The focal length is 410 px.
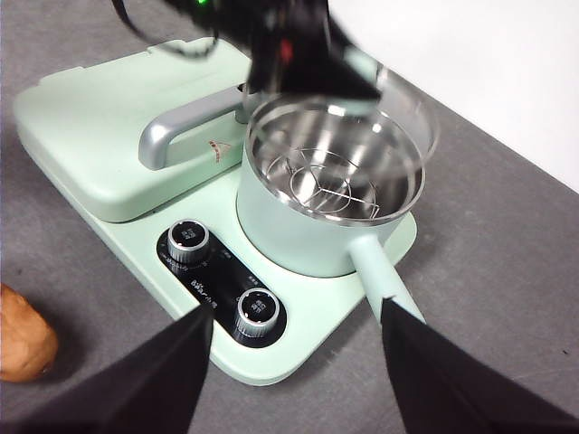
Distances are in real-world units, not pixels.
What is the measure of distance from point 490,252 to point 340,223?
0.974 ft

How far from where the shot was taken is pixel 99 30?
24.04 inches

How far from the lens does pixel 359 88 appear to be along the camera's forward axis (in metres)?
0.325

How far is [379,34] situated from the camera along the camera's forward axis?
71.9 cm

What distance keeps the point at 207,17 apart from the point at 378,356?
32.7cm

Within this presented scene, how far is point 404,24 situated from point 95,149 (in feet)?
1.802

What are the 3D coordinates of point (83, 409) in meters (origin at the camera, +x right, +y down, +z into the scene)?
(-0.036, 0.033, 0.070)

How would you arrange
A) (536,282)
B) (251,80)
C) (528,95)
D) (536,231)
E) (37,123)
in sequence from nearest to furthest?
(251,80) < (37,123) < (536,282) < (536,231) < (528,95)

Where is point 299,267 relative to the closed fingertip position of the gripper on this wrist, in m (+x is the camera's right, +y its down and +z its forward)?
(0.002, 0.015, 0.233)

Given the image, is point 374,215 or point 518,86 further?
point 518,86

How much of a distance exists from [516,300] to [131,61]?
1.670 ft

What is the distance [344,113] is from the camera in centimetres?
38.8

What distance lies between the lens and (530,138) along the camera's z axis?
641mm

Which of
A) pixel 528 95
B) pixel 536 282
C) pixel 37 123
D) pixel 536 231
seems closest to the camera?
pixel 37 123

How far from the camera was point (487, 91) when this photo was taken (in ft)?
2.134

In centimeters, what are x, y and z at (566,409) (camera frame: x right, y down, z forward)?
(26.8, 19.2, 40.3)

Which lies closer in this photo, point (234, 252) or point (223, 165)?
point (234, 252)

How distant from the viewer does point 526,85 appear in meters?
0.609

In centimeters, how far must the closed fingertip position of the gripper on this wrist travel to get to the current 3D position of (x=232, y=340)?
20.8

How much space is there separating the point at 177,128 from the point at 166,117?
1.4 cm

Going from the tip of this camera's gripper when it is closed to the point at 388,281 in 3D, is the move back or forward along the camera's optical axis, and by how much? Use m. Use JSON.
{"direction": "forward", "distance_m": 0.178}

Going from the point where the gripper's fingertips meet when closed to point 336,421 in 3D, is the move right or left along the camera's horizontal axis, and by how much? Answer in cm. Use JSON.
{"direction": "right", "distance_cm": 3.2}

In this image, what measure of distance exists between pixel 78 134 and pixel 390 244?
0.304 m

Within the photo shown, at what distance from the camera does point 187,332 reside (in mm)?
99

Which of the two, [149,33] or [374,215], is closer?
[374,215]

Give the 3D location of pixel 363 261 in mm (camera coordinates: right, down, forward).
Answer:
(52, 36, 316)

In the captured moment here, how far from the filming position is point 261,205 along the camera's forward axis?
329 millimetres
